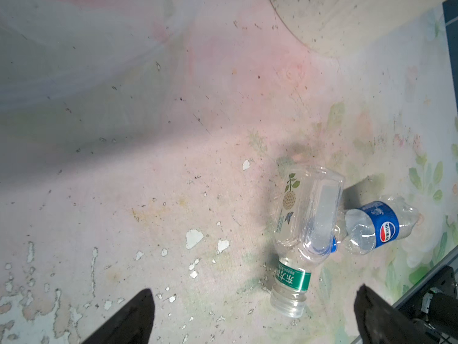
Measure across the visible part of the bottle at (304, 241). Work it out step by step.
True size ≈ 7.0 cm
Endpoints: (273, 236), (332, 246)
Apparent size = √((332 − 273)² + (246 − 236)²) = 60 px
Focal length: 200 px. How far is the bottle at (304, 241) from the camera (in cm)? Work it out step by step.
Distance from the camera = focal length × true size / apparent size = 200 × 7.0 / 60 = 23.3 cm
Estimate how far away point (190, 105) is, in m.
0.23
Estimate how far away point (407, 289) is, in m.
0.39
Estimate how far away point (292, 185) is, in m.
0.25
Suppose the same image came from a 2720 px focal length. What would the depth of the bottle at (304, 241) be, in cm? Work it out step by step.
Distance from the camera = focal length × true size / apparent size = 2720 × 7.0 / 60 = 317.3 cm
